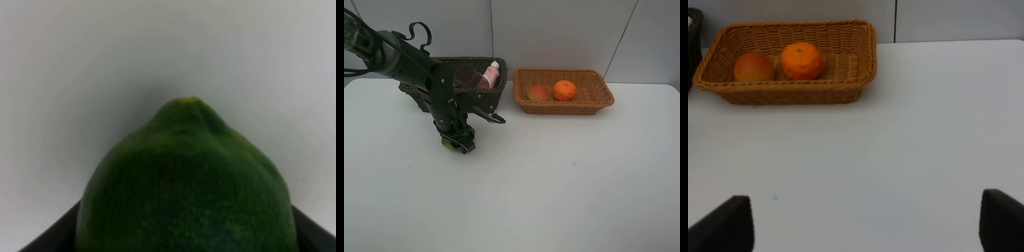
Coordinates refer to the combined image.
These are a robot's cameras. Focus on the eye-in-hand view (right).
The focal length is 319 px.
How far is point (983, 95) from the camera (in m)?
0.56
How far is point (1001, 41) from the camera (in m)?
0.67
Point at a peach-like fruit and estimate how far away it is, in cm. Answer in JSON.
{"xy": [753, 66], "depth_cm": 55.1}
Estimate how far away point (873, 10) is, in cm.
64.5
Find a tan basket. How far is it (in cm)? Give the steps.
Location: (788, 95)
Edge pixels: (698, 66), (876, 61)
Span in the image = sqrt((876 - 698)^2 + (66 - 61)^2) = 178 px
Real span ≈ 30.6 cm
Distance from the camera = focal length * real span / span in the image = 319 * 30.6 / 178 = 54.8 cm
